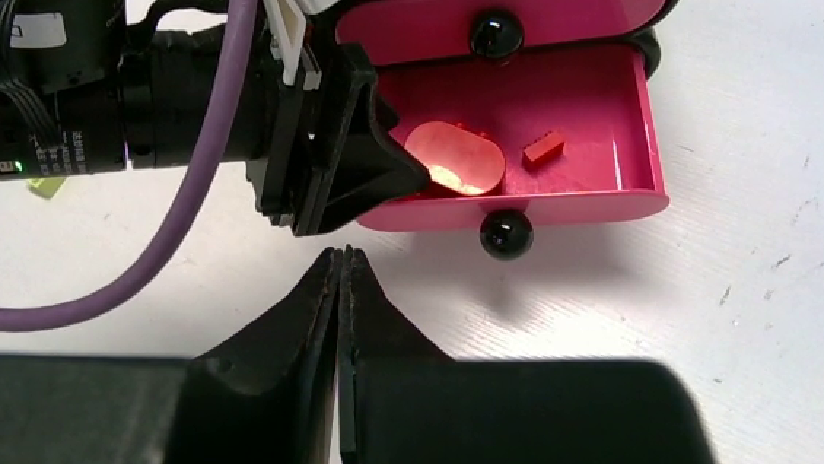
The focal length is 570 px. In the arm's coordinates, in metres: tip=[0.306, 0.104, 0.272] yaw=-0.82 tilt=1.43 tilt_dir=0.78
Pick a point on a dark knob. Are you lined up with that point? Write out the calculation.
Dark knob: pixel (505, 229)
Going straight down, the gripper lands at: (443, 424)
Gap right in the picture ≈ 0.049 m
Gap up in the picture ≈ 0.087 m
Picture right, in the arm's axes = (cos(yaw), sin(yaw)) = (cos(-0.82), sin(-0.82)) = (0.682, -0.731)
Picture up, in the arm's axes = (-sin(yaw), cos(yaw)) = (0.731, 0.682)
Move = gap right × picture right + gap up × picture up = 0.049 × (0.682, -0.731) + 0.087 × (0.731, 0.682) = (0.097, 0.024) m
Goal = tip + move = (0.306, 0.104) + (0.097, 0.024) = (0.403, 0.128) m
Distance to move = √(0.097² + 0.024²) = 0.100 m
Lined up (within 0.02 m)? 0.100 ≥ 0.02, so no
